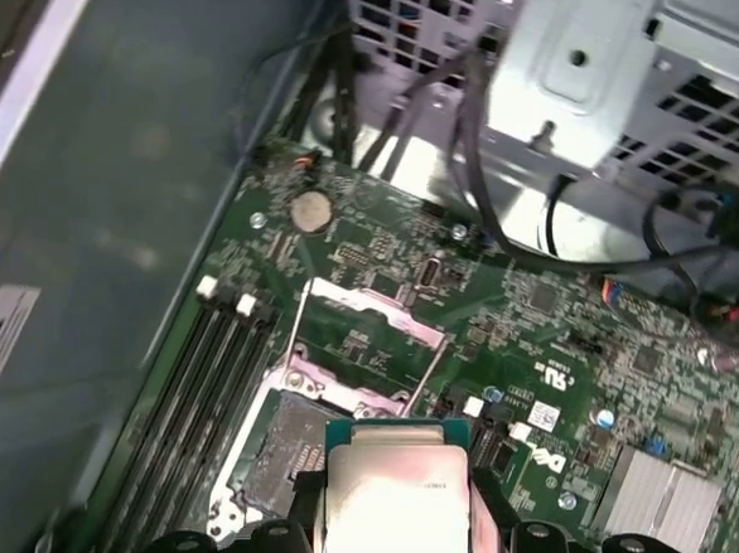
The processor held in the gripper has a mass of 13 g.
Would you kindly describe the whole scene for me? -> The camera looks down into an open metal computer case containing a green circuit board with an opened processor socket, memory slots, a heatsink and a round coin battery. Dark cables run along one side near perforated metal panels. In the foreground, a gripper holds a processor with a shiny metal top.
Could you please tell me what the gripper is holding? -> A processor chip.
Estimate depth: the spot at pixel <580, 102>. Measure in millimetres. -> 173mm
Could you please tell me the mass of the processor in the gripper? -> The processor in the gripper has a mass of 13 g.
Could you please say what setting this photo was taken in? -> It was taken inside an open metal computer case.
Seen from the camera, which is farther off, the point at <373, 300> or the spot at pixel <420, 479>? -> the point at <373, 300>
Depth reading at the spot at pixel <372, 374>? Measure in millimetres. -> 244mm
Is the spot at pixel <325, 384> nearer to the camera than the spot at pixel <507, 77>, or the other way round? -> the spot at pixel <507, 77>
